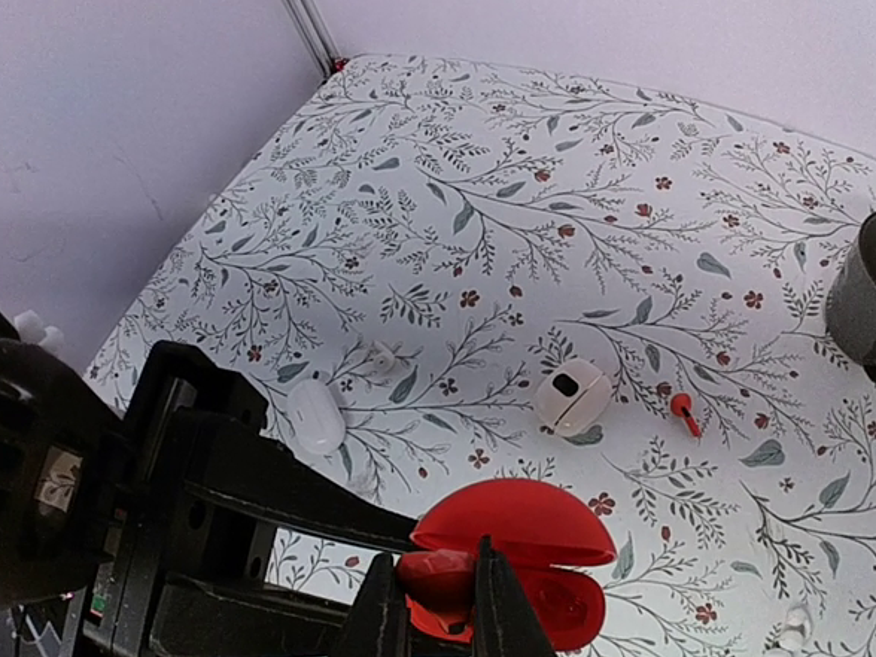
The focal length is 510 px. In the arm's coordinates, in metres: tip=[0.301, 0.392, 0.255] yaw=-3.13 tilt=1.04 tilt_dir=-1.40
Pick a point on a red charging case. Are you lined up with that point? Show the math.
Red charging case: at (540, 525)
Where the gripper would land if lowered vertically: (543, 591)
Gap right in the image ≈ 0.020 m
Gap up in the image ≈ 0.009 m
Image right, in the arm's axes = (cos(yaw), sin(yaw)) = (cos(-3.13), sin(-3.13)) = (-1.000, -0.012)
Image up, in the arm's axes = (-sin(yaw), cos(yaw)) = (0.012, -1.000)
Move = gap right * image right + gap up * image up = 0.020 * (-1.000, -0.012) + 0.009 * (0.012, -1.000) = (-0.020, -0.009) m
Target = tip + move = (0.301, 0.392) + (-0.020, -0.009) = (0.281, 0.383) m
Distance to move = sqrt((-0.020)^2 + (-0.009)^2) = 0.022 m
Lined up (within 0.02 m)? 0.022 >= 0.02, so no
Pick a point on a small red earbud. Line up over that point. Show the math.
Small red earbud: at (681, 405)
Where the gripper would land if lowered vertically: (543, 591)
Gap right in the image ≈ 0.109 m
Gap up in the image ≈ 0.109 m
Image right, in the arm's axes = (cos(yaw), sin(yaw)) = (cos(-3.13), sin(-3.13)) = (-1.000, -0.012)
Image up, in the arm's axes = (-sin(yaw), cos(yaw)) = (0.012, -1.000)
Move = gap right * image right + gap up * image up = 0.109 * (-1.000, -0.012) + 0.109 * (0.012, -1.000) = (-0.108, -0.110) m
Target = tip + move = (0.301, 0.392) + (-0.108, -0.110) = (0.193, 0.282) m
Distance to move = sqrt((-0.108)^2 + (-0.110)^2) = 0.154 m
Lined up already (within 0.02 m)? 0.154 >= 0.02, so no
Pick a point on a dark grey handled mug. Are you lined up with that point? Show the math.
Dark grey handled mug: at (867, 304)
Where the gripper would land if lowered vertically: (543, 591)
Gap right in the image ≈ 0.248 m
Gap up in the image ≈ 0.128 m
Image right, in the arm's axes = (cos(yaw), sin(yaw)) = (cos(-3.13), sin(-3.13)) = (-1.000, -0.012)
Image up, in the arm's axes = (-sin(yaw), cos(yaw)) = (0.012, -1.000)
Move = gap right * image right + gap up * image up = 0.248 * (-1.000, -0.012) + 0.128 * (0.012, -1.000) = (-0.246, -0.131) m
Target = tip + move = (0.301, 0.392) + (-0.246, -0.131) = (0.055, 0.261) m
Distance to move = sqrt((-0.246)^2 + (-0.131)^2) = 0.279 m
Lined up (within 0.02 m)? 0.279 >= 0.02, so no
